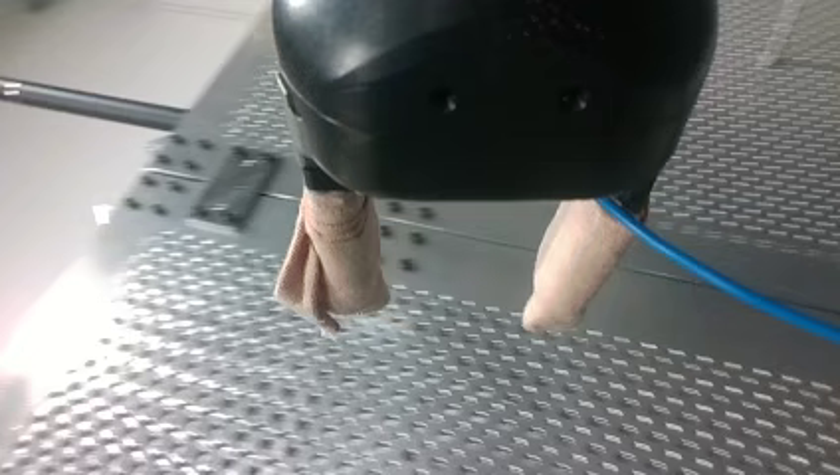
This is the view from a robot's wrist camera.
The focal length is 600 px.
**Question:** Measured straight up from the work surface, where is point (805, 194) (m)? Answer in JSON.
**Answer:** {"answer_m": 0.000}

